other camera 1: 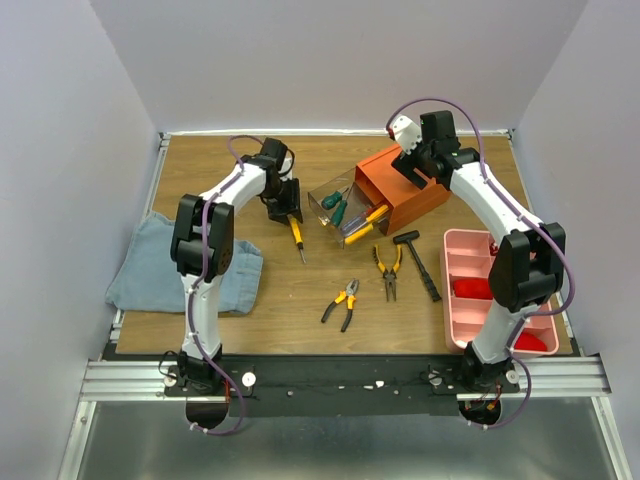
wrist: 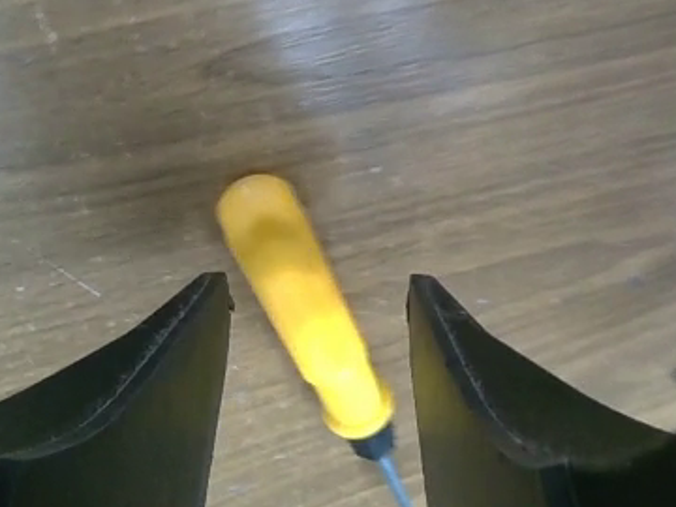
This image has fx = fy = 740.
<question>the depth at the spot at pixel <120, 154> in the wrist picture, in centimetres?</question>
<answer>14.0</answer>
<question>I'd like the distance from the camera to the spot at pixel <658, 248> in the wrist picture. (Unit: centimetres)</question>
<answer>22.0</answer>
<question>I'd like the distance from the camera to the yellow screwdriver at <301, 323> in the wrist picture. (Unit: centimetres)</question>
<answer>16.5</answer>
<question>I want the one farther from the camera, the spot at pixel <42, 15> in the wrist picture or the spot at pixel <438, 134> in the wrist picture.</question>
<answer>spot at pixel <438, 134> in the wrist picture</answer>
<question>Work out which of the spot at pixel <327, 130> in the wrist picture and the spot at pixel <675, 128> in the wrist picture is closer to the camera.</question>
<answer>spot at pixel <327, 130> in the wrist picture</answer>
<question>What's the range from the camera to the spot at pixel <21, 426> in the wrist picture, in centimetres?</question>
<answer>7.6</answer>
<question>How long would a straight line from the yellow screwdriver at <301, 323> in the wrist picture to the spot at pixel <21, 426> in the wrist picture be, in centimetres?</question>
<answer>9.3</answer>
